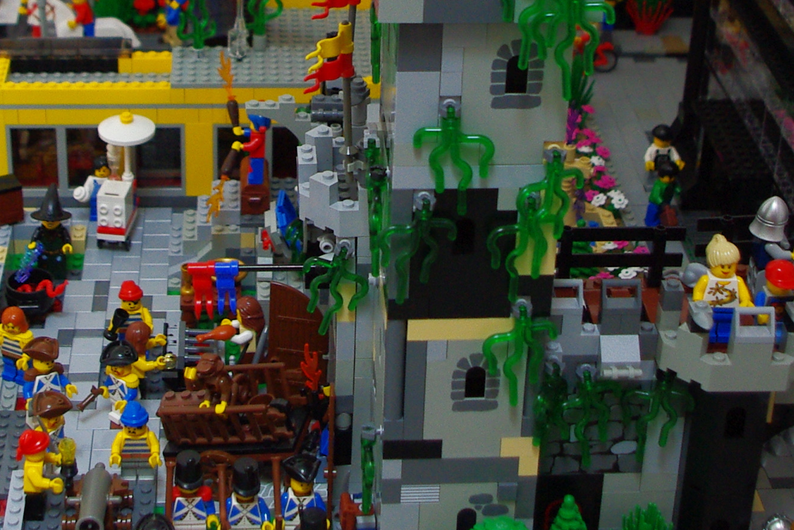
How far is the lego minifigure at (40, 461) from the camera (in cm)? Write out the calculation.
Endpoints: (31, 428), (45, 492)
Actual span ≈ 2.9 cm
Span in the image = √((45 - 31)² + (492 - 428)²) = 66 px
Focal length ≈ 1740 px
Depth = focal length · actual span / span in the image = 1740 · 2.9 / 66 = 76.5 cm
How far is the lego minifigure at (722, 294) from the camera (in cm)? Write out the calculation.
Endpoints: (719, 233), (720, 347)
Actual span ≈ 4.6 cm
Span in the image = √((720 - 719)² + (347 - 233)²) = 114 px
Depth = focal length · actual span / span in the image = 1740 · 4.6 / 114 = 70.2 cm
